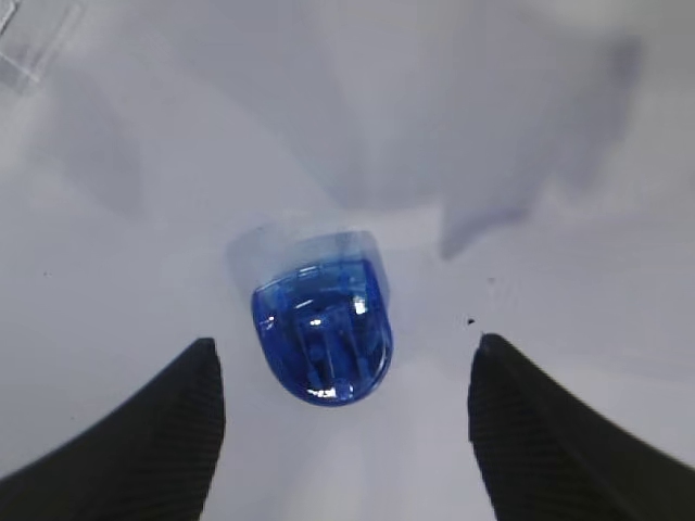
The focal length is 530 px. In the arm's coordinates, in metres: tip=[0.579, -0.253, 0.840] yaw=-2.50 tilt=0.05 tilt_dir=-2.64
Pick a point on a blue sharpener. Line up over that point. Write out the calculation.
Blue sharpener: pixel (324, 335)
Where the gripper would land: (337, 286)
Gap right in the image ≈ -0.004 m
Gap up in the image ≈ -0.014 m
Image right, in the arm's axes = (cos(yaw), sin(yaw)) = (cos(-2.50), sin(-2.50)) = (-0.801, -0.598)
Image up, in the arm's axes = (-sin(yaw), cos(yaw)) = (0.598, -0.801)
Move = gap right × image right + gap up × image up = -0.004 × (-0.801, -0.598) + (-0.014) × (0.598, -0.801) = (-0.005, 0.014) m
Target = tip + move = (0.579, -0.253) + (-0.005, 0.014) = (0.574, -0.239) m
Length of the move = √((-0.005)² + 0.014²) = 0.015 m
Lined up already (within 0.02 m)? 0.015 < 0.02, so yes
